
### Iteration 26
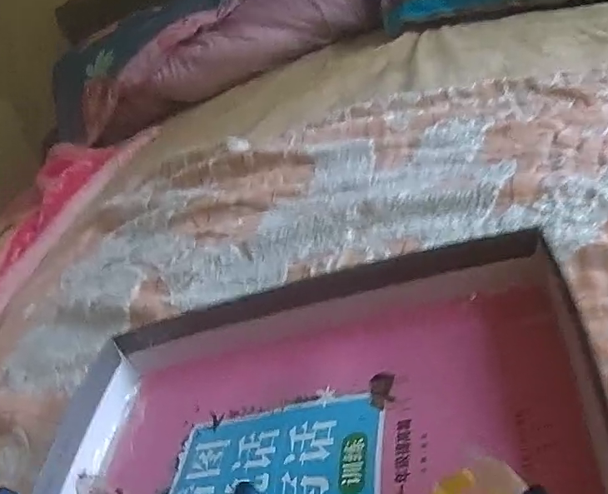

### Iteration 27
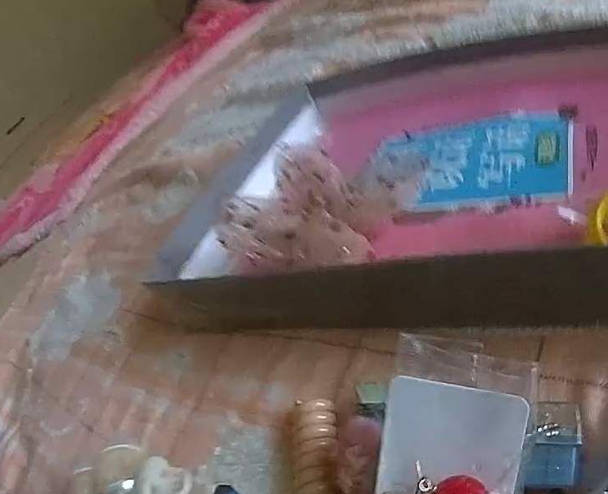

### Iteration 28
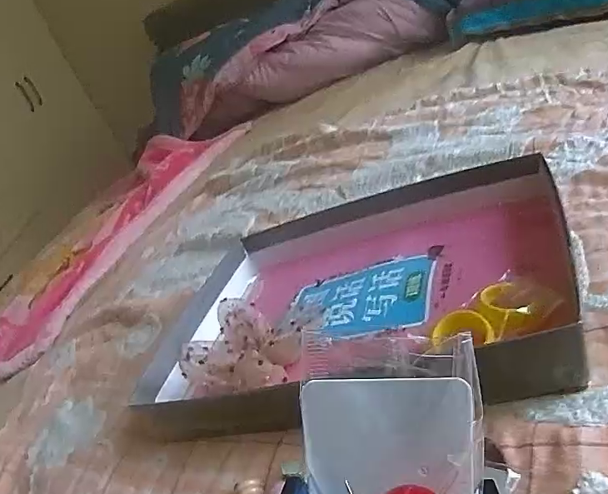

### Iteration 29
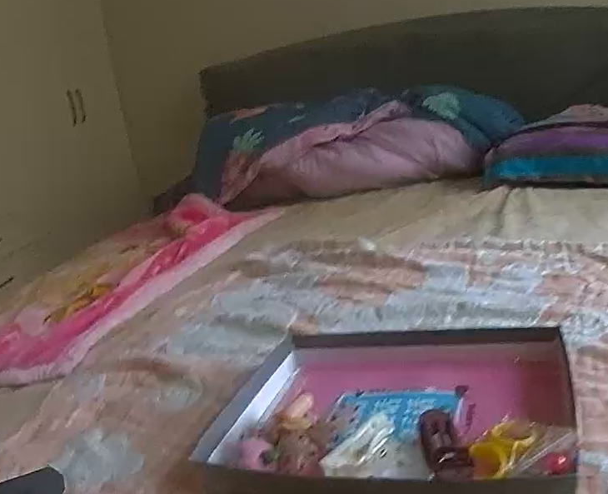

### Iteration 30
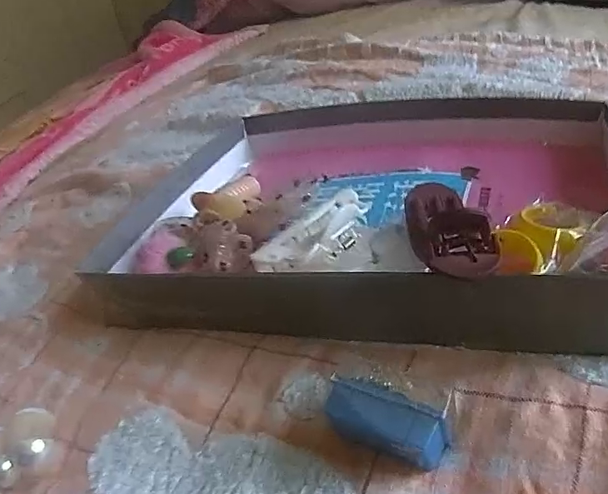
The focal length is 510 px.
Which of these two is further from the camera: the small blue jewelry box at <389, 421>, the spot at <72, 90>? the spot at <72, 90>
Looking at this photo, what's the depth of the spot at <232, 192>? about 32.0 cm
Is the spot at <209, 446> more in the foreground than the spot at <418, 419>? no
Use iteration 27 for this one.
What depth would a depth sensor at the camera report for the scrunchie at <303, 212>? about 25.2 cm
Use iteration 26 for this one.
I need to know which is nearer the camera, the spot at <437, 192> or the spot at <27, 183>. the spot at <437, 192>
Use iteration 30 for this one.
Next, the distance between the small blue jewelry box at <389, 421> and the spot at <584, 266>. about 9.4 cm
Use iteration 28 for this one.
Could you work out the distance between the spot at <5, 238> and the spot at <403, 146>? about 237.6 cm
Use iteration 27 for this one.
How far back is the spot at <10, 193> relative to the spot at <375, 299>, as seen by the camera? about 103.7 cm
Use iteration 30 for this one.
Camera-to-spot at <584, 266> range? about 17.1 cm
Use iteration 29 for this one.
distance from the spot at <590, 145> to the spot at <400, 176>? about 55.4 cm
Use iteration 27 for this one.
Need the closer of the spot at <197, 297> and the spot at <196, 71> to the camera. the spot at <197, 297>
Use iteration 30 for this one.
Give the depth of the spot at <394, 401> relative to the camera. about 16.9 cm
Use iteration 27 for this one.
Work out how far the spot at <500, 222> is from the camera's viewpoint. about 22.2 cm
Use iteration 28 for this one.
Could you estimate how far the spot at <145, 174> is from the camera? about 141.8 cm
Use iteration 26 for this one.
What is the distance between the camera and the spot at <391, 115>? about 58.5 cm
